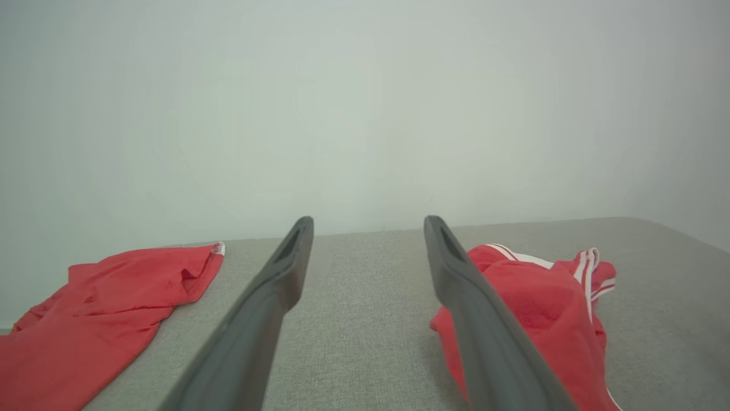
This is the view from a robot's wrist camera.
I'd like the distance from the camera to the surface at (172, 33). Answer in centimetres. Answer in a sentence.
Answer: That's 49.0 cm.
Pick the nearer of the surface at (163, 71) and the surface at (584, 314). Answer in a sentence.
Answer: The surface at (584, 314) sits closer.
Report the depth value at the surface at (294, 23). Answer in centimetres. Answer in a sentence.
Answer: Its depth is about 51.1 cm.
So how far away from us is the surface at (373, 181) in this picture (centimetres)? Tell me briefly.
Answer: About 63.7 cm.
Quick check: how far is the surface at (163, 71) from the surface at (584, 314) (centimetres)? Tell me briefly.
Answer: ~72.0 cm
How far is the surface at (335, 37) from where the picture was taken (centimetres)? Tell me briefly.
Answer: Somewhere near 52.8 cm.
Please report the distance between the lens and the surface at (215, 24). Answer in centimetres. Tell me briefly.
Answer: 49.5 cm, roughly.
